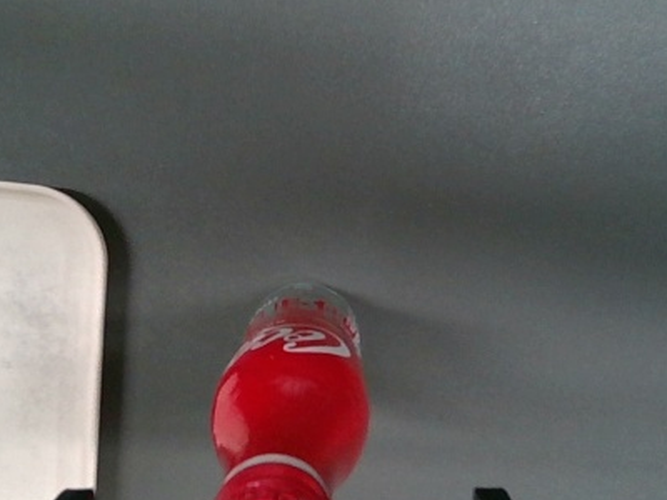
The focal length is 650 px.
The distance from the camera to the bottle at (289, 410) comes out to 16.9 cm.
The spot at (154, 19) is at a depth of 29.0 cm.
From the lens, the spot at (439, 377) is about 31.4 cm away.
